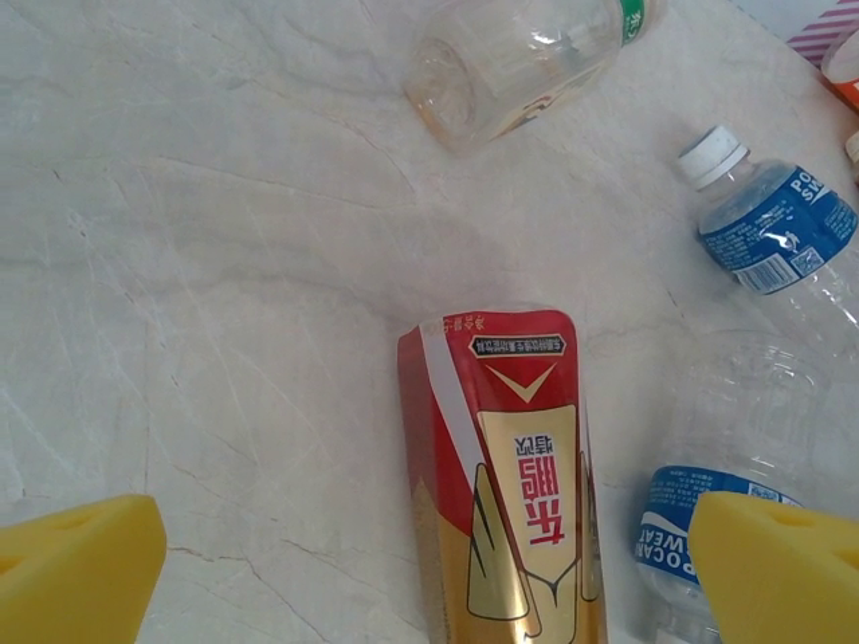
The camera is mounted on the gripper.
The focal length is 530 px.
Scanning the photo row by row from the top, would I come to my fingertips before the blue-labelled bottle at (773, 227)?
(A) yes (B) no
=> (B) no
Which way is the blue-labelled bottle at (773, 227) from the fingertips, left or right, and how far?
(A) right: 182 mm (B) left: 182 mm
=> (A) right: 182 mm
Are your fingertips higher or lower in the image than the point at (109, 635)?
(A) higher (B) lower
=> (A) higher
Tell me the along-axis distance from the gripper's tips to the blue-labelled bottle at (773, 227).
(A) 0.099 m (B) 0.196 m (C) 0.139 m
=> (B) 0.196 m
